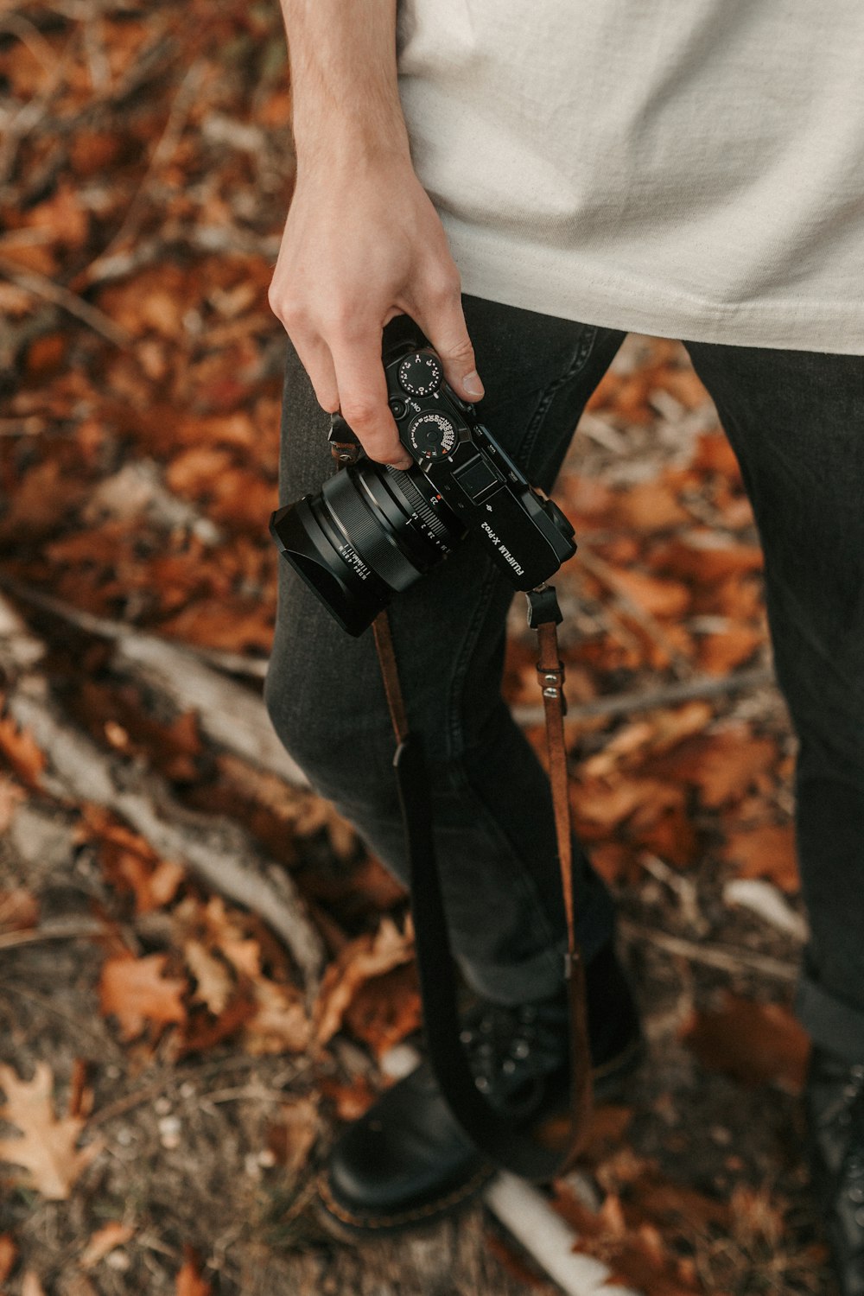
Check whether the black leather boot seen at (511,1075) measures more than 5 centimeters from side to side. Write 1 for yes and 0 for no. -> 1
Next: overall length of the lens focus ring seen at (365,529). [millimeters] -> About 66 millimeters.
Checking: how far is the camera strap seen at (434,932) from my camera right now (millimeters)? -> About 870 millimeters.
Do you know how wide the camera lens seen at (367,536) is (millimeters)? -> Approximately 69 millimeters.
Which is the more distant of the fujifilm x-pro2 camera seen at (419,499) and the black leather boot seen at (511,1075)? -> The black leather boot, by depth.
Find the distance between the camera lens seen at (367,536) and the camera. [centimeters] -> The camera lens seen at (367,536) sits about 72.3 centimeters away.
